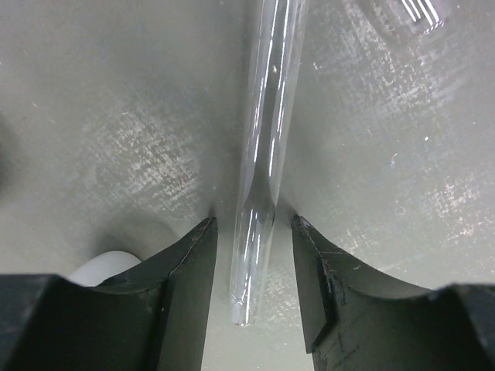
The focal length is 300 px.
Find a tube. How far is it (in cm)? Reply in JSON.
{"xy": [281, 21], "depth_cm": 11.1}
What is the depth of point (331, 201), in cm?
14.5
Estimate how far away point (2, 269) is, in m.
0.16
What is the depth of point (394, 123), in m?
0.13
